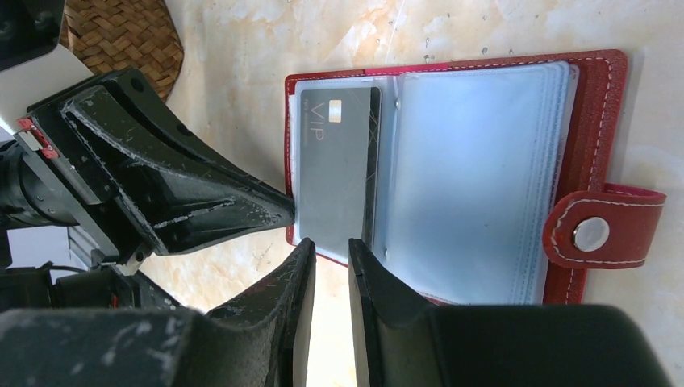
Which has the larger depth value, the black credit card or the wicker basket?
The wicker basket.
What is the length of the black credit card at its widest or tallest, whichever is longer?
3.3 inches.
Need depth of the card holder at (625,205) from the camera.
3.9 inches.
